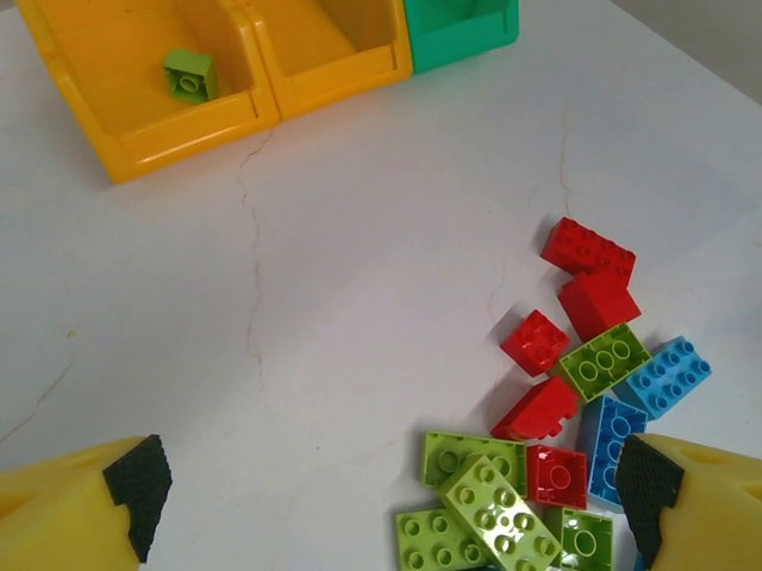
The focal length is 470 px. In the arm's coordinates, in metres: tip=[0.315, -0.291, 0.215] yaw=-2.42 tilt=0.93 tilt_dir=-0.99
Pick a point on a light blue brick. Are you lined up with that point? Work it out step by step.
Light blue brick: at (675, 369)
Going straight down, the gripper lands at: (327, 500)
Error right in the image ≈ 0.236 m
Error up in the image ≈ 0.082 m
Image right, in the arm's axes = (cos(yaw), sin(yaw)) = (cos(-2.42), sin(-2.42)) = (-0.751, -0.661)
Image up, in the arm's axes = (-sin(yaw), cos(yaw)) = (0.661, -0.751)
Move = error right · image right + error up · image up = 0.236 · (-0.751, -0.661) + 0.082 · (0.661, -0.751) = (-0.123, -0.218) m
Target = tip + move = (0.315, -0.291) + (-0.123, -0.218) = (0.192, -0.509) m
Distance to move = √((-0.123)² + (-0.218)²) = 0.250 m
Lined up (within 0.02 m)? 0.250 ≥ 0.02, so no
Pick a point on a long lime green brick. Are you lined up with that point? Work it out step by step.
Long lime green brick: at (604, 362)
Going straight down, the gripper lands at: (327, 500)
Error right in the image ≈ 0.184 m
Error up in the image ≈ 0.085 m
Image right, in the arm's axes = (cos(yaw), sin(yaw)) = (cos(-2.42), sin(-2.42)) = (-0.751, -0.661)
Image up, in the arm's axes = (-sin(yaw), cos(yaw)) = (0.661, -0.751)
Move = error right · image right + error up · image up = 0.184 · (-0.751, -0.661) + 0.085 · (0.661, -0.751) = (-0.082, -0.185) m
Target = tip + move = (0.315, -0.291) + (-0.082, -0.185) = (0.233, -0.476) m
Distance to move = √((-0.082)² + (-0.185)²) = 0.202 m
Lined up (within 0.02 m)? 0.202 ≥ 0.02, so no
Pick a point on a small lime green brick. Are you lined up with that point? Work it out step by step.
Small lime green brick: at (192, 74)
Going straight down, the gripper lands at: (327, 500)
Error right in the image ≈ -0.115 m
Error up in the image ≈ 0.281 m
Image right, in the arm's axes = (cos(yaw), sin(yaw)) = (cos(-2.42), sin(-2.42)) = (-0.751, -0.661)
Image up, in the arm's axes = (-sin(yaw), cos(yaw)) = (0.661, -0.751)
Move = error right · image right + error up · image up = -0.115 · (-0.751, -0.661) + 0.281 · (0.661, -0.751) = (0.272, -0.135) m
Target = tip + move = (0.315, -0.291) + (0.272, -0.135) = (0.587, -0.426) m
Distance to move = √(0.272² + (-0.135)²) = 0.304 m
Lined up (within 0.02 m)? 0.304 ≥ 0.02, so no
